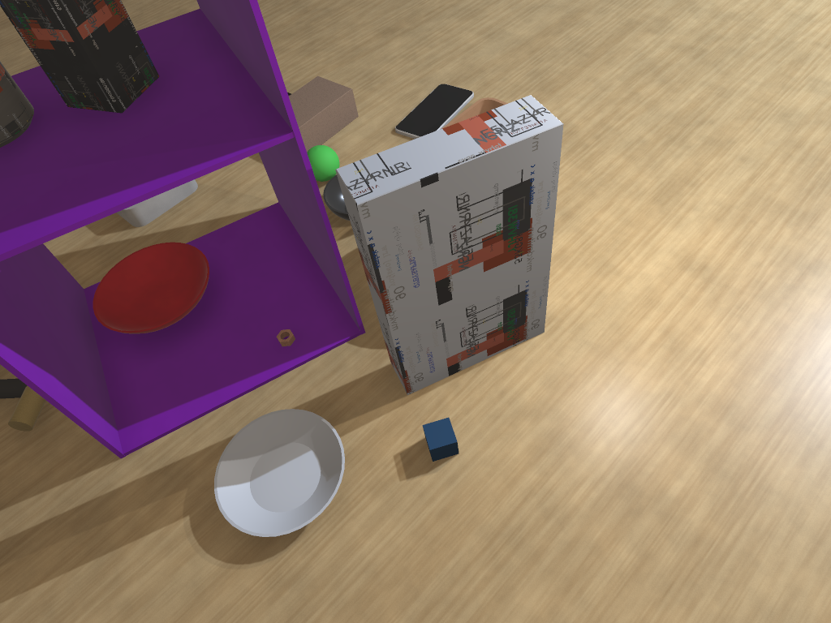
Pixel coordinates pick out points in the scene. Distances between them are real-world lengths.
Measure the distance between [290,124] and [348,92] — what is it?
1.778ft

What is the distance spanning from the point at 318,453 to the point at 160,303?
0.343 meters

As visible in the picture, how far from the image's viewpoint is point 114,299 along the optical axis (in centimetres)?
80.9

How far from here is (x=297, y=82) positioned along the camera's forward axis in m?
1.147

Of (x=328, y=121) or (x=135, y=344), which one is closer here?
(x=135, y=344)

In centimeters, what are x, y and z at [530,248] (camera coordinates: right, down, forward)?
(11.5, -6.3, 58.4)

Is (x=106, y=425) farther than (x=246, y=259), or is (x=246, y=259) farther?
(x=246, y=259)

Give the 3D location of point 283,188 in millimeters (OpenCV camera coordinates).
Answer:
(-176, -164, 775)

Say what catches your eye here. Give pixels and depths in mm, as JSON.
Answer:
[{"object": "nut", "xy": [285, 334], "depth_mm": 752}, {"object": "box", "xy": [458, 238], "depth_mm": 527}]

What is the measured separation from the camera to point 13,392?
736 millimetres

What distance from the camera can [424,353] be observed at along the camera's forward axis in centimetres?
63.7

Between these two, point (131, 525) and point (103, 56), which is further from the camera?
point (131, 525)

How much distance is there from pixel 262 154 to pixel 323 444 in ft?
1.372

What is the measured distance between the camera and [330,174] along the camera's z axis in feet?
3.025

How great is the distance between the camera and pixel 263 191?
953mm

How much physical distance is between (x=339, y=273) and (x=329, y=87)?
498 mm

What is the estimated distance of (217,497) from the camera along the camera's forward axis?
0.611 metres

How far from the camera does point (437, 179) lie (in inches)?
18.37
